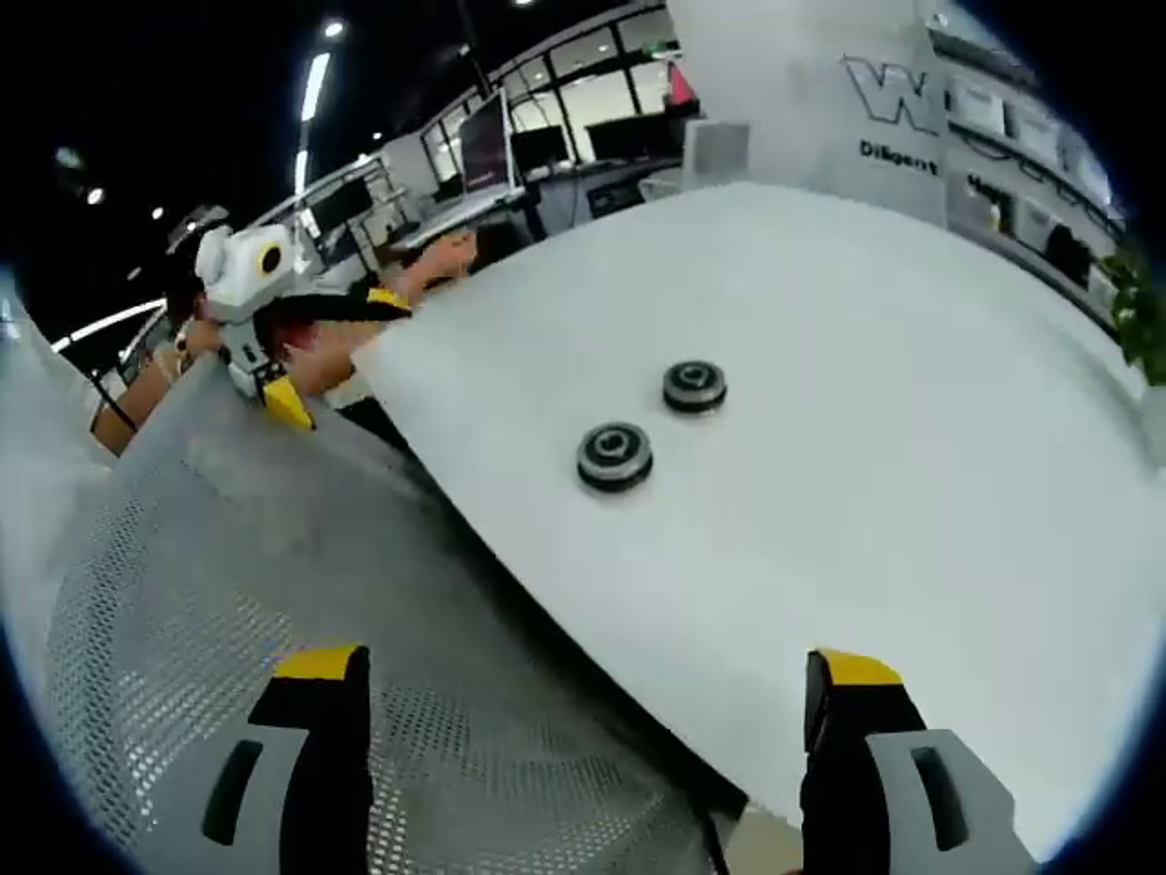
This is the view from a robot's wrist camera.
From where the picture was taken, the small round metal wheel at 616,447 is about 21.2 centimeters away.
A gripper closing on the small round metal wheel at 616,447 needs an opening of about 4.1 centimeters.
